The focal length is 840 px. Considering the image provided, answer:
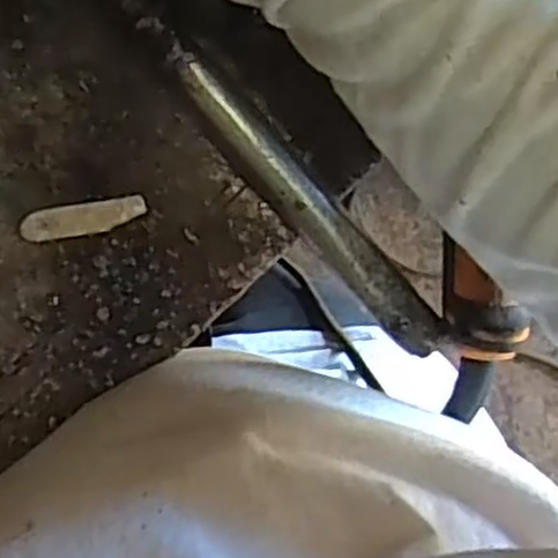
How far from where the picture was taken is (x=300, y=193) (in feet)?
1.071

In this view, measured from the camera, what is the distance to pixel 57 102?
1.062ft

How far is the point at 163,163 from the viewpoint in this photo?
333 millimetres

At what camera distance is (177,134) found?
0.333 metres

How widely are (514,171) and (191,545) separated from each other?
13.4cm

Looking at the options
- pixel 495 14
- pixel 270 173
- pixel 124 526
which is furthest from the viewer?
pixel 270 173

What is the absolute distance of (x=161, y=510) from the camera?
0.246 m

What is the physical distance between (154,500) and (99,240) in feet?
0.389

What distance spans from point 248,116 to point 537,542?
17.8 centimetres

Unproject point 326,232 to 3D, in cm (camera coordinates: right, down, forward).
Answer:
(1.9, -1.8, 33.1)

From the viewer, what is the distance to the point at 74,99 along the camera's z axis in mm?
325

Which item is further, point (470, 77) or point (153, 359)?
point (153, 359)

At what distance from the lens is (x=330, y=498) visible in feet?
0.843

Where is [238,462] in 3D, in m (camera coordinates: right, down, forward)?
(-0.013, 0.056, 0.263)

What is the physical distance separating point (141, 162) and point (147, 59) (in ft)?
0.135

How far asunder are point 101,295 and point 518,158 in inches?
6.95

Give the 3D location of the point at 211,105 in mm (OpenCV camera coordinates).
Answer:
(-25, -66, 313)

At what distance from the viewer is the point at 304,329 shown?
499 mm

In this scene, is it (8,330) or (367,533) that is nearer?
(367,533)

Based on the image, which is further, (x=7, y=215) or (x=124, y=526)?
(x=7, y=215)

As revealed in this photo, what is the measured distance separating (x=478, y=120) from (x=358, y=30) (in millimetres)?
41

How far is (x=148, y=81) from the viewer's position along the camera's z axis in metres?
0.328

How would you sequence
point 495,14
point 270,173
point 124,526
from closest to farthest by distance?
point 495,14, point 124,526, point 270,173
